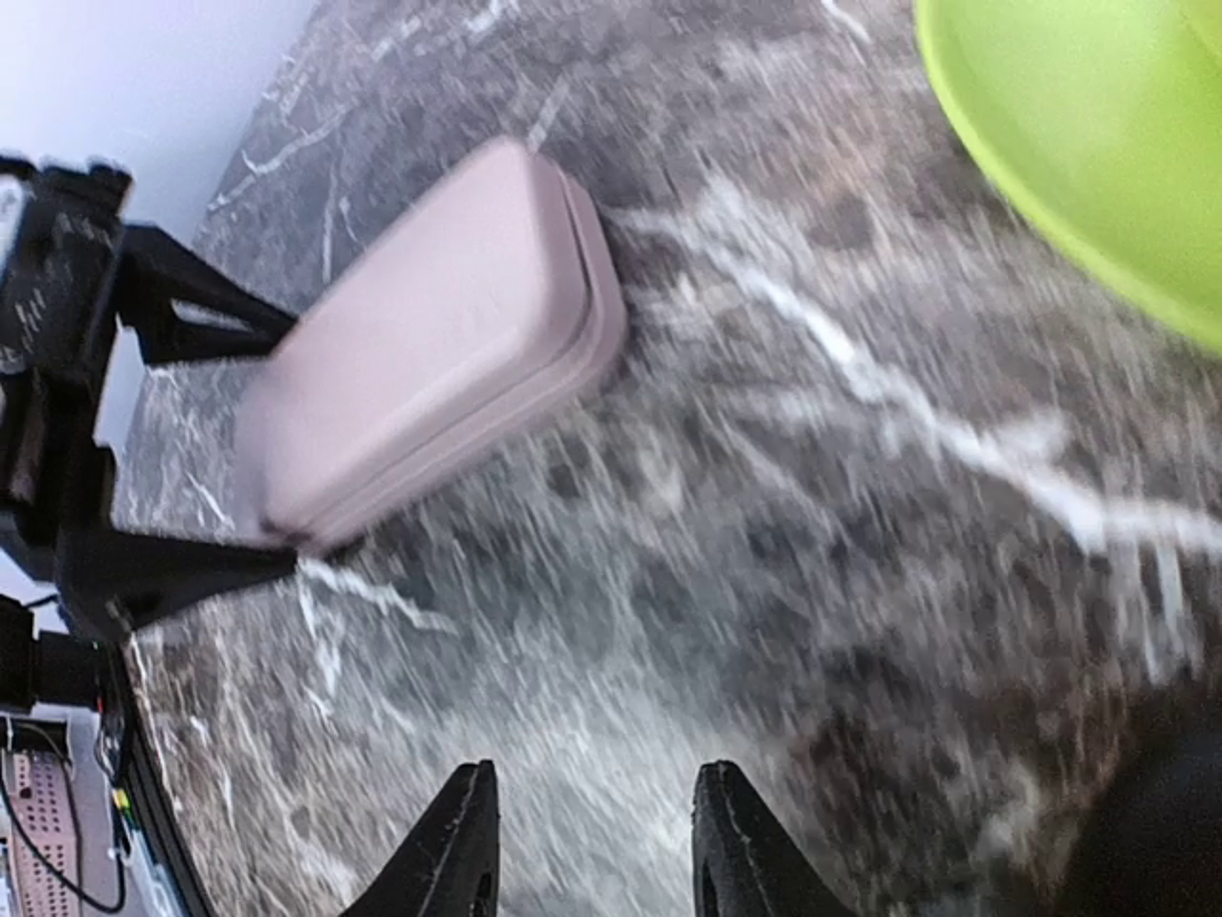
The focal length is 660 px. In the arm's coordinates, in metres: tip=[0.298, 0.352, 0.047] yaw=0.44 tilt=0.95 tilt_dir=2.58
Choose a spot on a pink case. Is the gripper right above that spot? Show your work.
Pink case: at (430, 344)
Going straight down, the gripper lands at: (701, 763)
Gap right in the picture: about -0.050 m
Gap up in the picture: about 0.093 m
Picture right, in the arm's axes = (cos(yaw), sin(yaw)) = (cos(0.44), sin(0.44)) = (0.905, 0.426)
Picture up, in the arm's axes = (-sin(yaw), cos(yaw)) = (-0.426, 0.905)
Move = gap right * picture right + gap up * picture up = -0.050 * (0.905, 0.426) + 0.093 * (-0.426, 0.905) = (-0.085, 0.063) m
Target = tip + move = (0.298, 0.352) + (-0.085, 0.063) = (0.213, 0.415) m
Length of the move = sqrt((-0.085)^2 + 0.063^2) = 0.106 m
Lined up (within 0.02 m)? 0.106 >= 0.02, so no
